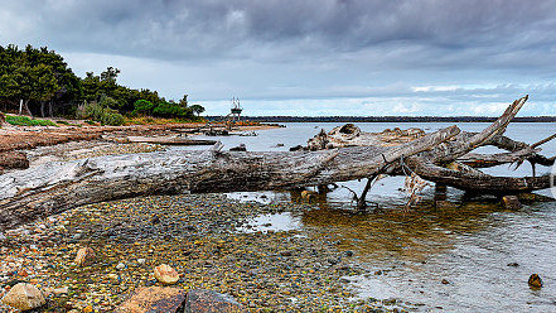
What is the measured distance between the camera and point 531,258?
827 cm

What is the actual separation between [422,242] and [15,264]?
758 centimetres

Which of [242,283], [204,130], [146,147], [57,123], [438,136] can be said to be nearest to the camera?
[242,283]

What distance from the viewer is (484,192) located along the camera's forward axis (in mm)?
14485

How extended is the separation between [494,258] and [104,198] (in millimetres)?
7883

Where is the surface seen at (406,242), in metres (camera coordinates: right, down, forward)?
(2.86, 1.91, 9.57)

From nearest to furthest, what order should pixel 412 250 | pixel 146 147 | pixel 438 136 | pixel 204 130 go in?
1. pixel 412 250
2. pixel 438 136
3. pixel 146 147
4. pixel 204 130

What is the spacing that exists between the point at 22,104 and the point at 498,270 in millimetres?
65923

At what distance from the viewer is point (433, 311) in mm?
5803

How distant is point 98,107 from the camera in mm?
73945

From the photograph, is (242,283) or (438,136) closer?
(242,283)

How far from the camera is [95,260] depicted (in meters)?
7.80

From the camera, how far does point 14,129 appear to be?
37.6 metres

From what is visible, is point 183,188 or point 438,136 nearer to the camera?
point 183,188

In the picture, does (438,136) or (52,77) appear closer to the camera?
(438,136)

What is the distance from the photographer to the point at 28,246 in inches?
335

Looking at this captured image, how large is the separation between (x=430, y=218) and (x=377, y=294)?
21.5 ft

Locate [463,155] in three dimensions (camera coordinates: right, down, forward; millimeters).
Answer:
(6826, -14, 15827)

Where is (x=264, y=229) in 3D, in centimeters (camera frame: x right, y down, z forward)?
(-29, 178, 1091)

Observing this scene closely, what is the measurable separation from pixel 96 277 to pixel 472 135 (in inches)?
493

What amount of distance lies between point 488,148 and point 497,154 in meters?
14.4

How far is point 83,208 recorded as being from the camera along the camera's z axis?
12344 millimetres

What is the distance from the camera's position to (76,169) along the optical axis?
9.24 meters
